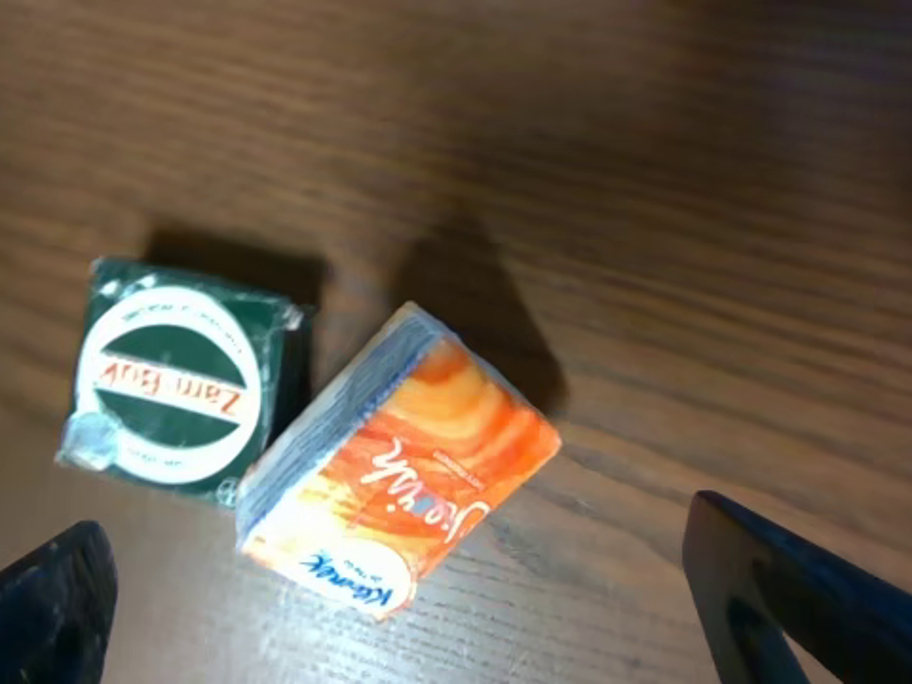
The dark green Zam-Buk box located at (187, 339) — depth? 173mm, roughly.
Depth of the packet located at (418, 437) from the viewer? Its depth is about 145mm.
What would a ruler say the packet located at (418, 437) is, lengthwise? Roughly 73mm.
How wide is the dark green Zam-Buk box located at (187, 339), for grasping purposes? 61mm wide.
